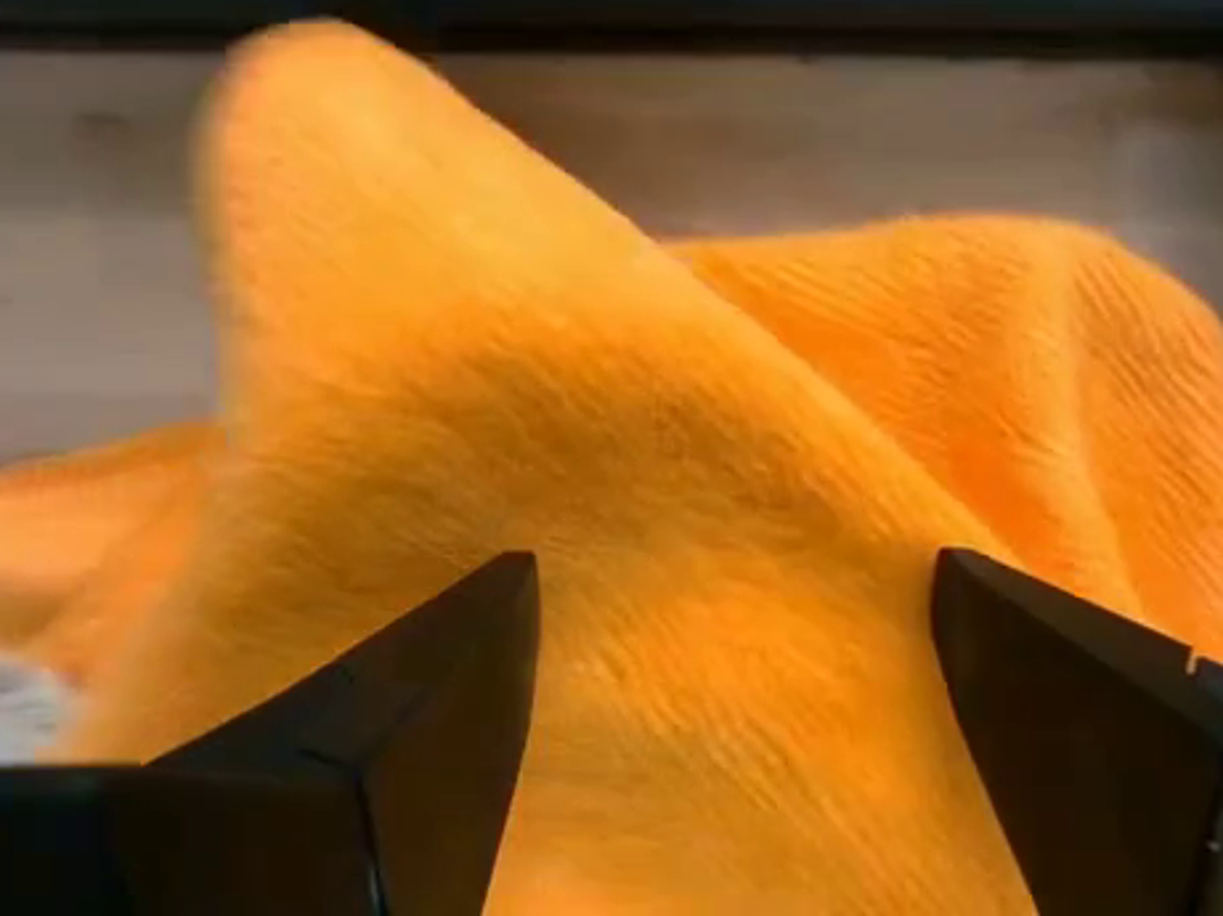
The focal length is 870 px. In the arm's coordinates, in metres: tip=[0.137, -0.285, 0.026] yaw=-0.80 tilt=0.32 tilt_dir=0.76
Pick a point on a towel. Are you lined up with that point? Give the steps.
Towel: pixel (730, 420)
Going straight down, the gripper lands at: (746, 580)
Gap right in the image ≈ -0.003 m
Gap up in the image ≈ 0.021 m
Image right, in the arm's axes = (cos(yaw), sin(yaw)) = (cos(-0.80), sin(-0.80)) = (0.697, -0.717)
Image up, in the arm's axes = (-sin(yaw), cos(yaw)) = (0.717, 0.697)
Move = gap right × image right + gap up × image up = -0.003 × (0.697, -0.717) + 0.021 × (0.717, 0.697) = (0.013, 0.017) m
Target = tip + move = (0.137, -0.285) + (0.013, 0.017) = (0.150, -0.268) m
Distance to move = √(0.013² + 0.017²) = 0.021 m
Lined up (within 0.02 m)? 0.021 ≥ 0.02, so no
